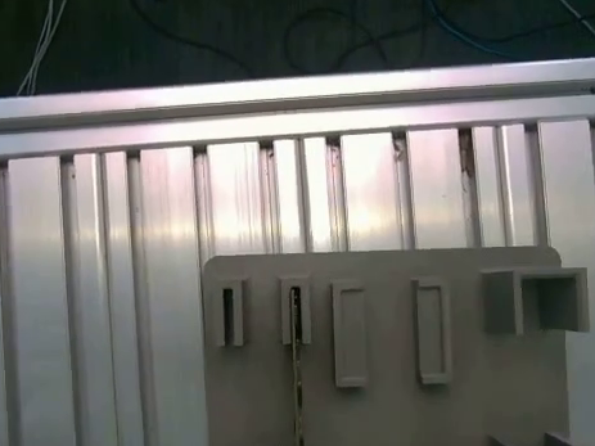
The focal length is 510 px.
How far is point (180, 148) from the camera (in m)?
0.304
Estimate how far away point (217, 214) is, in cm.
30.2
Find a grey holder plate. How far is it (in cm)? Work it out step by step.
Pixel: (433, 363)
Opposite edges: (208, 417), (566, 406)
Size in pixels = √((566 − 208)² + (417 − 406)²) = 358 px
True size ≈ 20.5 cm
Distance = focal length × true size / size in pixels = 510 × 20.5 / 358 = 29.2 cm
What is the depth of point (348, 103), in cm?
30.9
